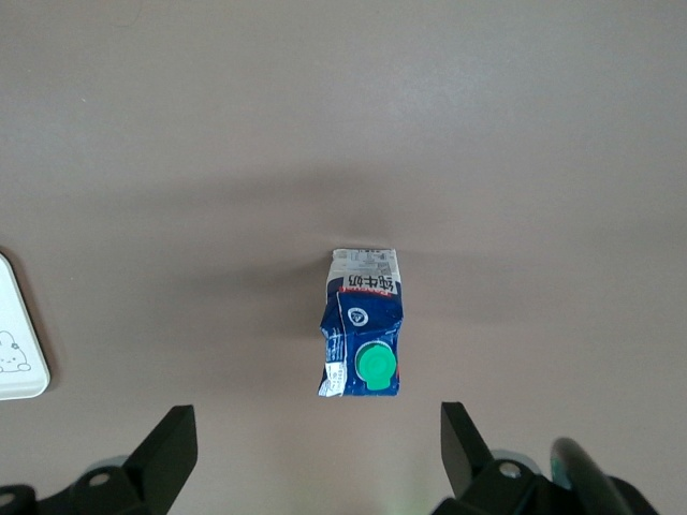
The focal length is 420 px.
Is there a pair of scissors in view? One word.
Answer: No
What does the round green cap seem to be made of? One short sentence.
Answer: The green cap looks like plastic.
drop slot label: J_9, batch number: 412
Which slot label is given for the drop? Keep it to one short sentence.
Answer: The drop slot label is J_9.
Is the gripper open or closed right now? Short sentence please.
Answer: The gripper is open.
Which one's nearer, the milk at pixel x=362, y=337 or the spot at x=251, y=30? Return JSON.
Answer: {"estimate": "milk at pixel x=362, y=337"}
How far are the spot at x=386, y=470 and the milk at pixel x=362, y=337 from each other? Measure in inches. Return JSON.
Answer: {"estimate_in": 14.7}
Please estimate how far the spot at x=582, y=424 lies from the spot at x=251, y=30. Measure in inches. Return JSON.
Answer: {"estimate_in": 25.6}
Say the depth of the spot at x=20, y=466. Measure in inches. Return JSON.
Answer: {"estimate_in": 24.8}
